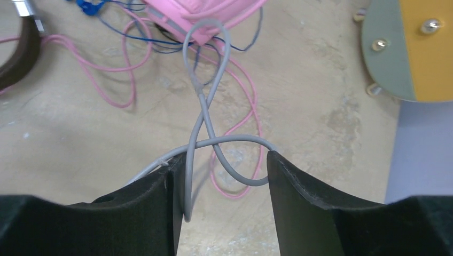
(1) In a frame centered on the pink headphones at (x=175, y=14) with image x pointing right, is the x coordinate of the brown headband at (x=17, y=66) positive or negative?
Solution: negative
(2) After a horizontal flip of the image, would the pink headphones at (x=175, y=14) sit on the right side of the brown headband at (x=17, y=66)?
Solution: no
